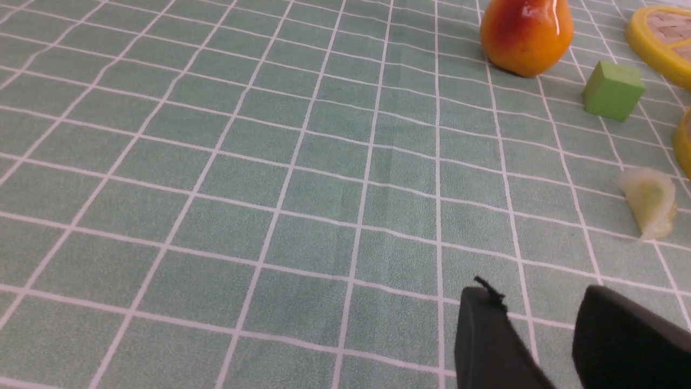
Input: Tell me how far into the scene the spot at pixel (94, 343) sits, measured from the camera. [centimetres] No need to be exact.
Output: around 21 cm
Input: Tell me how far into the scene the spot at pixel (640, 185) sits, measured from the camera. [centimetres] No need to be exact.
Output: around 35 cm
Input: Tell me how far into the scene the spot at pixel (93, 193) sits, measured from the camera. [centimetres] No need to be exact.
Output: around 27 cm
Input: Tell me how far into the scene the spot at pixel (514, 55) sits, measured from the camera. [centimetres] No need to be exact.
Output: around 43 cm
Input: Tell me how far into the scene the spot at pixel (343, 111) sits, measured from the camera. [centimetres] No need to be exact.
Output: around 37 cm
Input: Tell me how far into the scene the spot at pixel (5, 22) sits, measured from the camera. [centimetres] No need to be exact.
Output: around 37 cm
